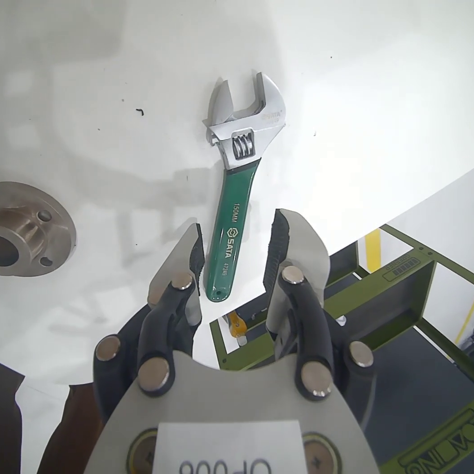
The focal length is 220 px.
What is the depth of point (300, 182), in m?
0.155
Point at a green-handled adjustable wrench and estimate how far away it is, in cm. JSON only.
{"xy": [241, 135], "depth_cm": 12.4}
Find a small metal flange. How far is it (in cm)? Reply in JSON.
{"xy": [17, 231], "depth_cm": 10.2}
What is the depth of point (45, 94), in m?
0.095
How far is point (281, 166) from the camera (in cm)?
14.5
